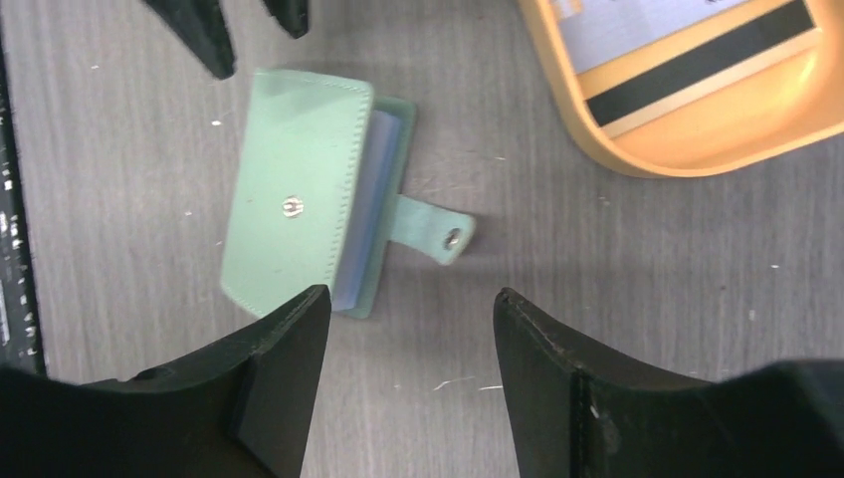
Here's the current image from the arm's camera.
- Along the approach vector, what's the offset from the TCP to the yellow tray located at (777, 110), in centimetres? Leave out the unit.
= 6.2
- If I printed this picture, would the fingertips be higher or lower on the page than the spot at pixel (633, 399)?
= higher
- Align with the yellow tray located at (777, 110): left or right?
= right
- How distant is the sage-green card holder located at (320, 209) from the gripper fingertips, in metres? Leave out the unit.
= 0.050
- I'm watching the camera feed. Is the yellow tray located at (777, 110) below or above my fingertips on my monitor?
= above
